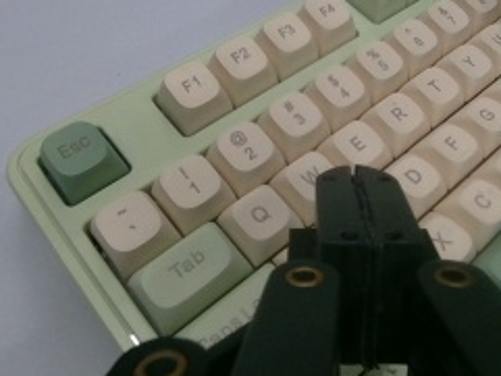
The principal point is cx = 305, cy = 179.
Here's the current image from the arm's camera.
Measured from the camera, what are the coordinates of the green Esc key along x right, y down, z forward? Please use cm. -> [-6.1, -0.6, 12.2]
